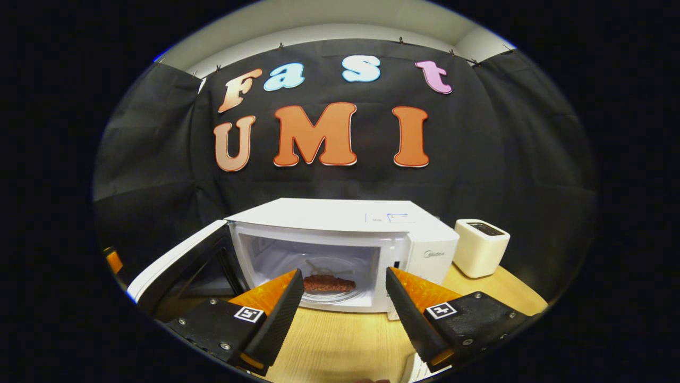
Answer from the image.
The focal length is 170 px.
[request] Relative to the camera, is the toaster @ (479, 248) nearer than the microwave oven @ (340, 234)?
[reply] No.
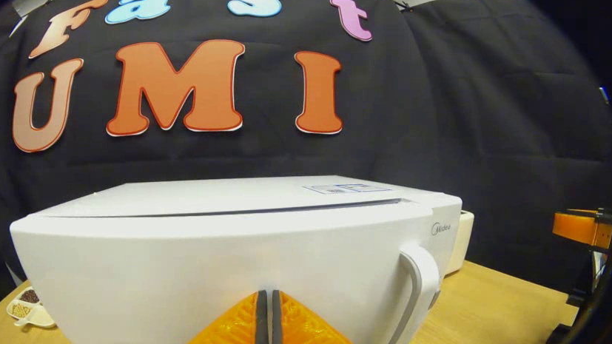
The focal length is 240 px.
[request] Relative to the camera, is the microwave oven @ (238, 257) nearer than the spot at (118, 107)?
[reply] Yes.
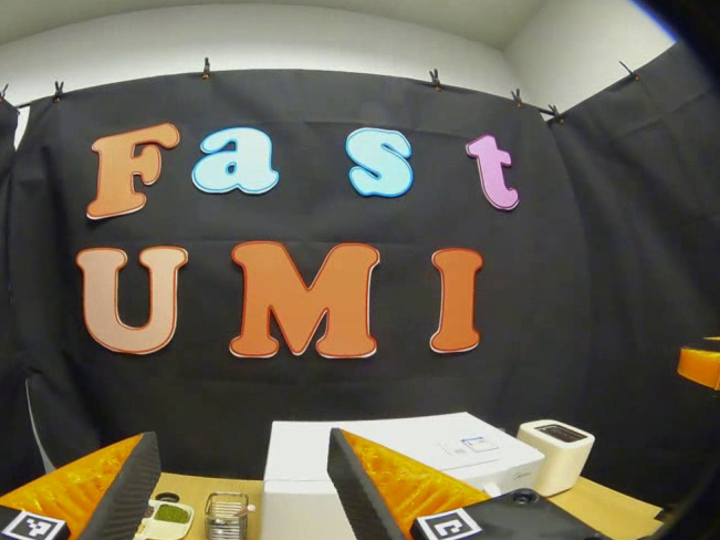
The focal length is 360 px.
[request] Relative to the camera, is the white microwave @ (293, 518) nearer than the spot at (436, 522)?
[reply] No.
